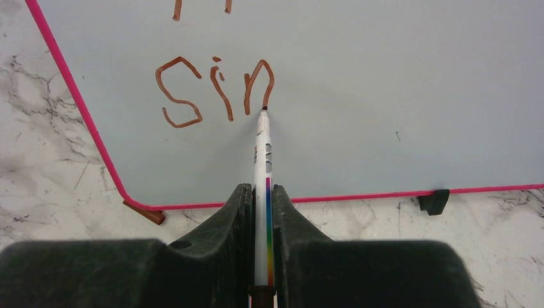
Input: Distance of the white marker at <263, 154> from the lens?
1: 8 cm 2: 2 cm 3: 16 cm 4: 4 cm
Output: 3
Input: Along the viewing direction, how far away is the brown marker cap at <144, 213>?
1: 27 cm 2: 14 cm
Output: 1
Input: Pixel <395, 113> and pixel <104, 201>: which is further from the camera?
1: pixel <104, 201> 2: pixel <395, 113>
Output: 1
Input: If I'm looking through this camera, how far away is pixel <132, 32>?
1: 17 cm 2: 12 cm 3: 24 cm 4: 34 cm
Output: 1
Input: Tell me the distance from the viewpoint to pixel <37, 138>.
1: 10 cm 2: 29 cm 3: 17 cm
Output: 2
